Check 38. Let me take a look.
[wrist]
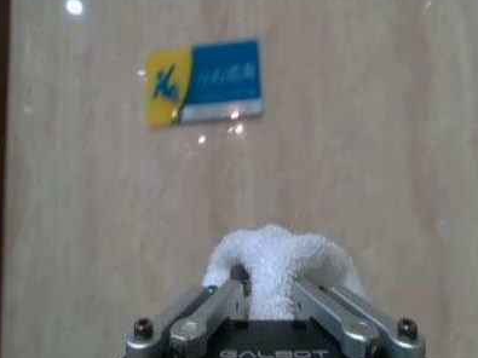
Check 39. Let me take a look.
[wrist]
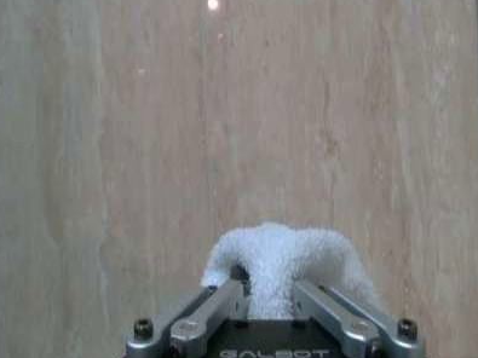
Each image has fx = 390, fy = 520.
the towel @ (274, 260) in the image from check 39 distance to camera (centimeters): 17.4
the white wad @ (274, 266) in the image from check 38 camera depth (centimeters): 18.0
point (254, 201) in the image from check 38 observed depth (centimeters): 39.4
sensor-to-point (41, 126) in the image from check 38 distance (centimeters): 42.8
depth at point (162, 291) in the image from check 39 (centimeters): 38.4
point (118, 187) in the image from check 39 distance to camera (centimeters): 38.2
